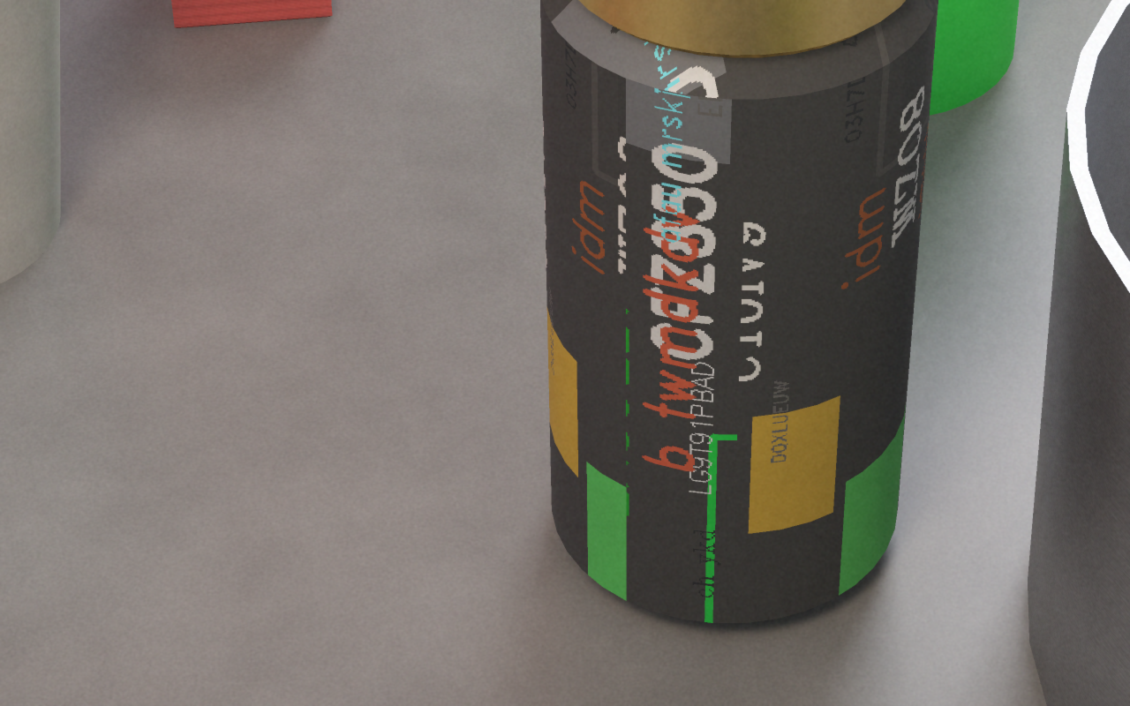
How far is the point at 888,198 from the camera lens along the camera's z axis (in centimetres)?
53.3

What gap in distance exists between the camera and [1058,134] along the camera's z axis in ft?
2.341

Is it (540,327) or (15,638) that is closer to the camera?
(15,638)

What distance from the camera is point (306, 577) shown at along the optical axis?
606 millimetres

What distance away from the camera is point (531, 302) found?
670mm

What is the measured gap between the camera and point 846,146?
51.7 centimetres

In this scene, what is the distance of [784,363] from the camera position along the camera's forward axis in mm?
544

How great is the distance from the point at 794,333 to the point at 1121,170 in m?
0.083

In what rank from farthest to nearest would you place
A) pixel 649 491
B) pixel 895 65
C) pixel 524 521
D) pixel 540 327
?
1. pixel 540 327
2. pixel 524 521
3. pixel 649 491
4. pixel 895 65

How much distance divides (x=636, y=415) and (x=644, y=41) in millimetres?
80

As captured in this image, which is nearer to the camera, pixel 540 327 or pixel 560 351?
pixel 560 351

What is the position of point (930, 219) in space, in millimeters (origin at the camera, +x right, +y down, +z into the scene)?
(83, -30, 690)

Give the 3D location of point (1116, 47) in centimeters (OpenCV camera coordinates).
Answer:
(10.0, -5.5, 55.2)

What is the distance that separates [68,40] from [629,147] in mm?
269

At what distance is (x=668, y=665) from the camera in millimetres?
586

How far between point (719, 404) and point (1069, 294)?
0.067 metres

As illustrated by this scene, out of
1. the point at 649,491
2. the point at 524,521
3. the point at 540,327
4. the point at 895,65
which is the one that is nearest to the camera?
the point at 895,65

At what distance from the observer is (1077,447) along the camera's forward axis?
53.0 cm

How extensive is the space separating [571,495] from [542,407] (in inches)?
2.24

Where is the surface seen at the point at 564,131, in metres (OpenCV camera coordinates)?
(0.000, -0.039, 0.532)

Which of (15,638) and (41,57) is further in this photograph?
(41,57)

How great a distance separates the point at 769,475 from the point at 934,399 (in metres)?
0.092

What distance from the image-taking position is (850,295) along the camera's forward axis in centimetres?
54.0
